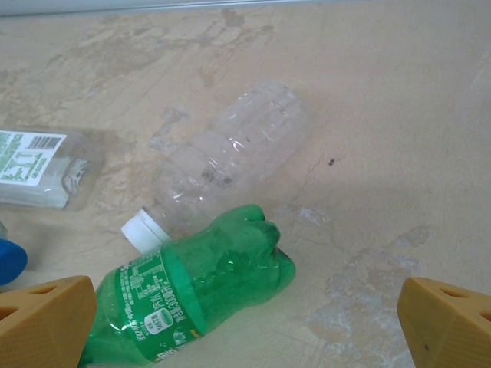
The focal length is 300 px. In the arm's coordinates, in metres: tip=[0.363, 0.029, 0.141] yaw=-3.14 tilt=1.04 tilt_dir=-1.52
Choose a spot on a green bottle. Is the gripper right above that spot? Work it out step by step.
Green bottle: at (163, 300)
Going straight down, the gripper lands at: (262, 335)
Gap right in the image ≈ -0.051 m
Gap up in the image ≈ 0.011 m
Image right, in the arm's axes = (cos(yaw), sin(yaw)) = (cos(-3.14), sin(-3.14)) = (-1.000, -0.002)
Image up, in the arm's axes = (-sin(yaw), cos(yaw)) = (0.002, -1.000)
Move = gap right × image right + gap up × image up = -0.051 × (-1.000, -0.002) + 0.011 × (0.002, -1.000) = (0.051, -0.011) m
Target = tip + move = (0.363, 0.029) + (0.051, -0.011) = (0.414, 0.018) m
Distance to move = √(0.051² + (-0.011)²) = 0.052 m
Lined up (within 0.02 m)? 0.052 ≥ 0.02, so no
